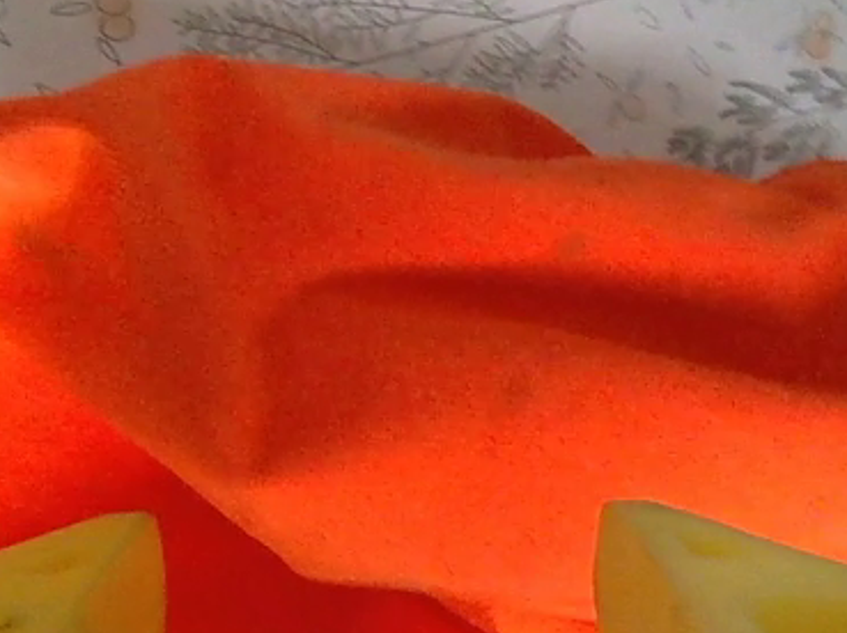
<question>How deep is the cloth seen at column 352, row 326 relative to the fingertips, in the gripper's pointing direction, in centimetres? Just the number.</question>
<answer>6.5</answer>
